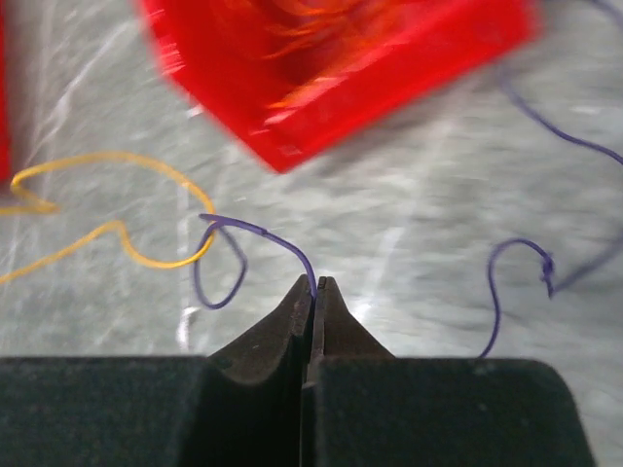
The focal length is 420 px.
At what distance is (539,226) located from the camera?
0.572ft

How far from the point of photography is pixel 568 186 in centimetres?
16.8

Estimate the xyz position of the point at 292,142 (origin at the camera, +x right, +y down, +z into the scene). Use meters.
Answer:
(-0.008, -0.039, 0.183)

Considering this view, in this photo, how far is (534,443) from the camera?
28 mm

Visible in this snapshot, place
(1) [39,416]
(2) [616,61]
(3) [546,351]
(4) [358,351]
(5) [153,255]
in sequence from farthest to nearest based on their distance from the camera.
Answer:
(5) [153,255] → (3) [546,351] → (2) [616,61] → (4) [358,351] → (1) [39,416]

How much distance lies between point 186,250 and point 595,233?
0.22m

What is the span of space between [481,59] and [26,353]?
402 mm

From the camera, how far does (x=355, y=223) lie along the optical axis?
21.3 cm

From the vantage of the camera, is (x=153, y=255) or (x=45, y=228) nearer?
(x=153, y=255)

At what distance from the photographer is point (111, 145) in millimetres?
289

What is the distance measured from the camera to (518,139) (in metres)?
0.17

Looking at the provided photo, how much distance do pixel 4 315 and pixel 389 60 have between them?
15.28 inches

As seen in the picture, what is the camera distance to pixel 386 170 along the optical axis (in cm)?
20.3

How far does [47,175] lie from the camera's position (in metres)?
0.32

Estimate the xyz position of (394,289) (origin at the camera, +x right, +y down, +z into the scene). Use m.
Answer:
(0.041, 0.028, 0.207)

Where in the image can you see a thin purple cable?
[249,227]

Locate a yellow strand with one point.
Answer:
(122, 233)

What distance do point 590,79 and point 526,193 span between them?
5.0 cm

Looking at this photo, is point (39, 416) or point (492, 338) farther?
point (492, 338)
